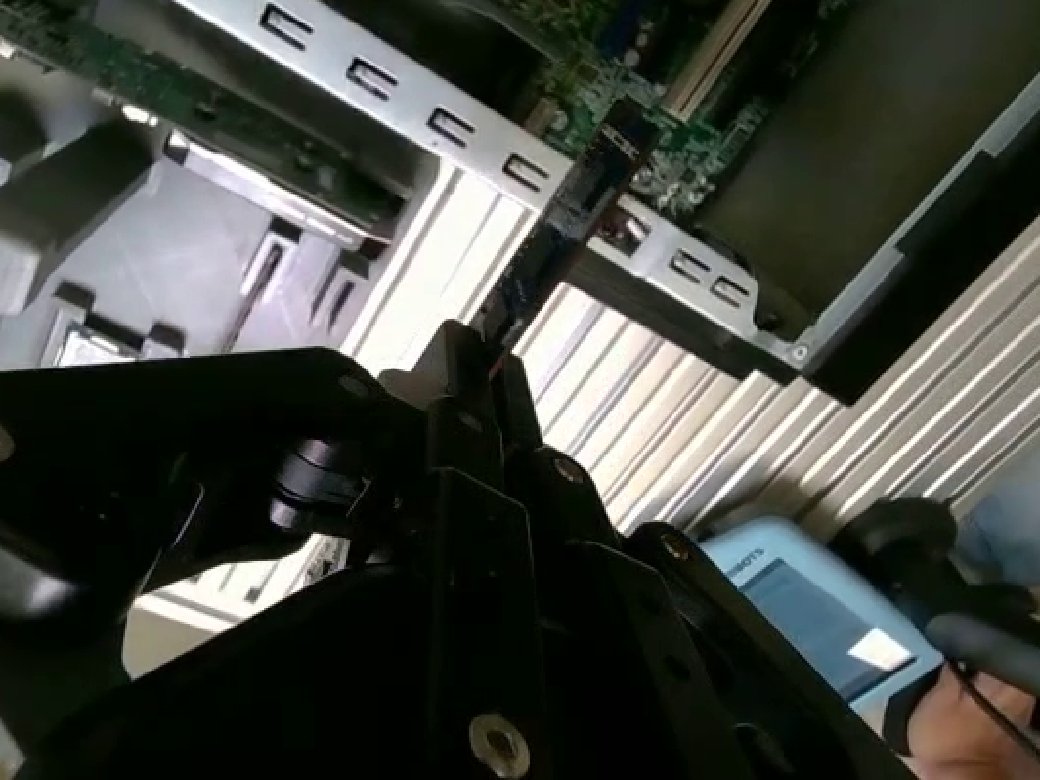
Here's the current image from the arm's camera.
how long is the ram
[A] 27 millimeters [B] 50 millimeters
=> B
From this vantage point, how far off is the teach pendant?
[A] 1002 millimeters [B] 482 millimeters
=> B
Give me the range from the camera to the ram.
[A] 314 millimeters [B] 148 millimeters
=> B
